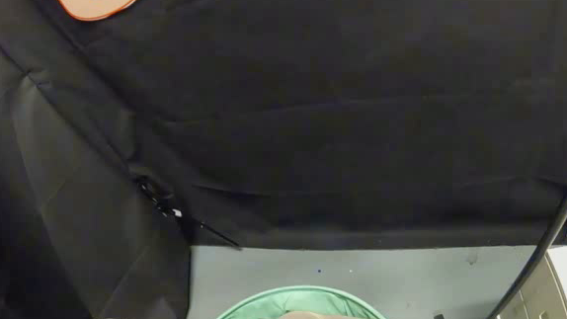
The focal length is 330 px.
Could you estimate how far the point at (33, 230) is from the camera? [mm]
692 millimetres
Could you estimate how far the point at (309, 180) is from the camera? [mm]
948 millimetres
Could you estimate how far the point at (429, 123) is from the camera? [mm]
754 millimetres
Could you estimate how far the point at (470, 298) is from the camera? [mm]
932 millimetres
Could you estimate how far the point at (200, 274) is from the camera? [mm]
1359 millimetres
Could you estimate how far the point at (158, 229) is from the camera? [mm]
1104 millimetres
